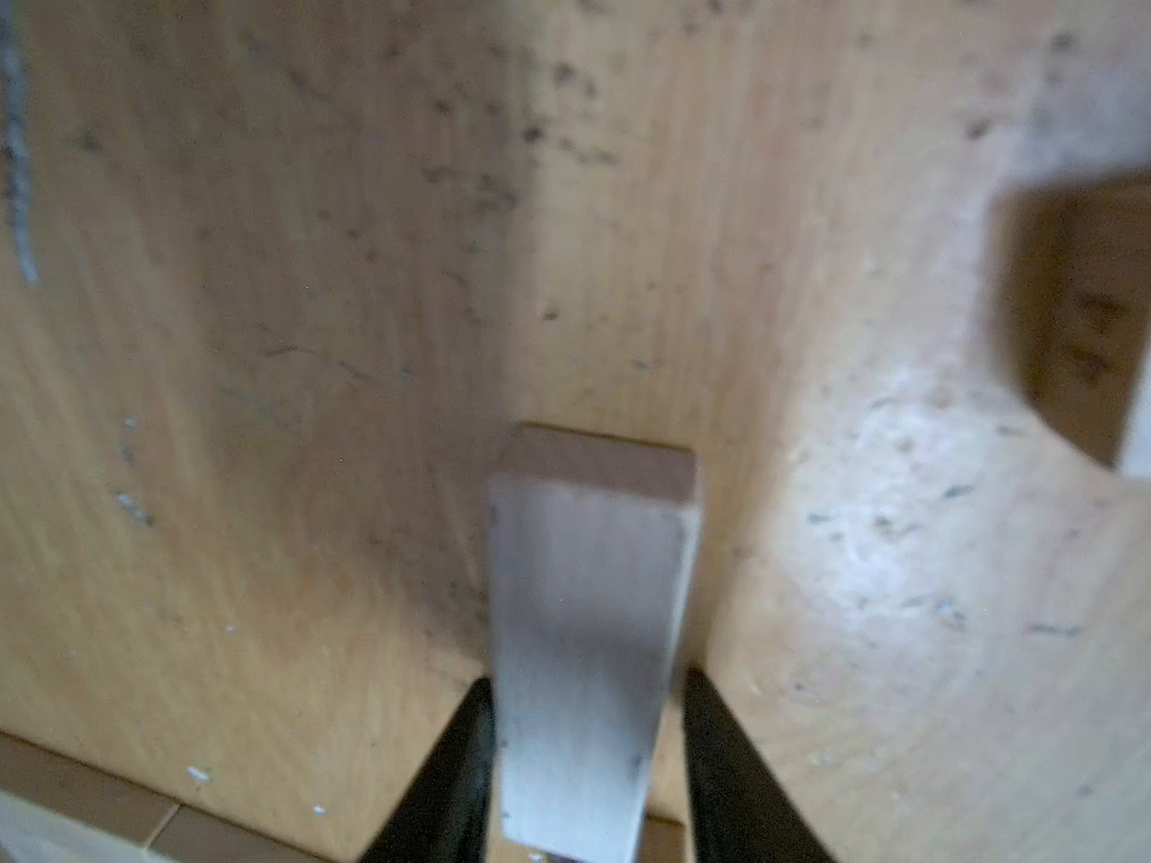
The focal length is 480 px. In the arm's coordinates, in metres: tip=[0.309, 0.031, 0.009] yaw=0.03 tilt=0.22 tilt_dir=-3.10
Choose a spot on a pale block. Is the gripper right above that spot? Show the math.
Pale block: pixel (589, 567)
Going straight down, the gripper lands at: (578, 703)
Error right in the picture ≈ 0.004 m
Error up in the picture ≈ 0.042 m
Picture right, in the arm's axes = (cos(yaw), sin(yaw)) = (cos(0.03), sin(0.03)) = (1.000, 0.030)
Picture up, in the arm's axes = (-sin(yaw), cos(yaw)) = (-0.030, 1.000)
Move = error right × picture right + error up × picture up = 0.004 × (1.000, 0.030) + 0.042 × (-0.030, 1.000) = (0.003, 0.042) m
New position = tip + move = (0.309, 0.031) + (0.003, 0.042) = (0.312, 0.073) m
Distance to move = √(0.003² + 0.042²) = 0.042 m
Lined up (within 0.02 m)? 0.042 ≥ 0.02, so no
